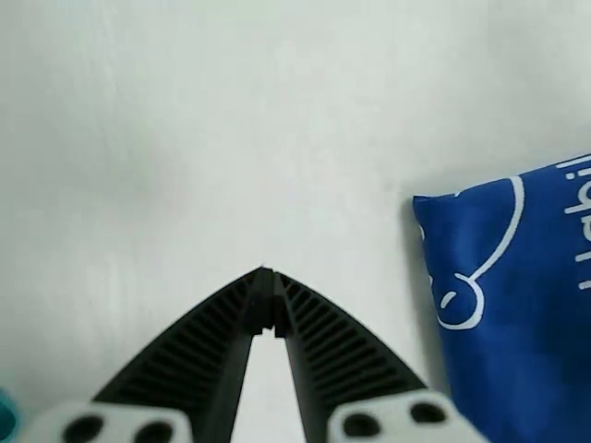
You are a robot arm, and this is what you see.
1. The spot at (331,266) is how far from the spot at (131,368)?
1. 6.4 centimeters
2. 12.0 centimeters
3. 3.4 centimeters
2.
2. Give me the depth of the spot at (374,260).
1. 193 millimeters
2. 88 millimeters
1.
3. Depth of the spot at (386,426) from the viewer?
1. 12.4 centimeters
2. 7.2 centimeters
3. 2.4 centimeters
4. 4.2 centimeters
2.
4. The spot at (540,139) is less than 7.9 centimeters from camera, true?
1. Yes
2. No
2.
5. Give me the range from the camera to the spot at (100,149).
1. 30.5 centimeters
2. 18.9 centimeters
2.
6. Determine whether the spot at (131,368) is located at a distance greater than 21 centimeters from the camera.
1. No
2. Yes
1.
